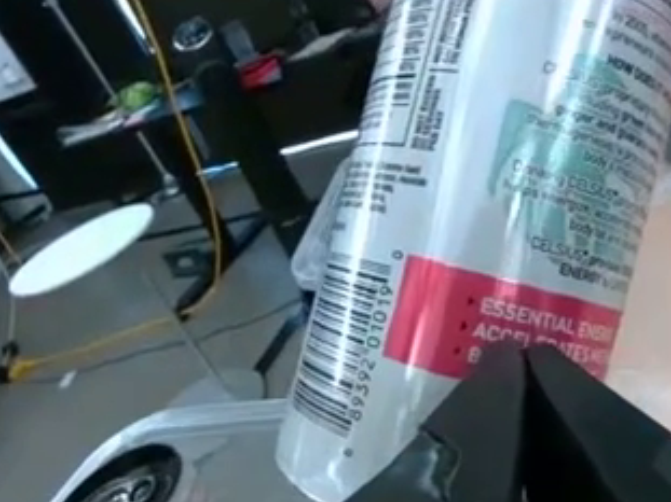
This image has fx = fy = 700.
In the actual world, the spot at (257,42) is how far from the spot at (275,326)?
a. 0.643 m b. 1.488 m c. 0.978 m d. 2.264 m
c. 0.978 m

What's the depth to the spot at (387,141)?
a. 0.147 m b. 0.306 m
a. 0.147 m

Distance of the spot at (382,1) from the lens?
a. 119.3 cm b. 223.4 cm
b. 223.4 cm

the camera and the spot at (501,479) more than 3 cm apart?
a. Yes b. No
a. Yes

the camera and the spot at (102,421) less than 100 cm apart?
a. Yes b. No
b. No

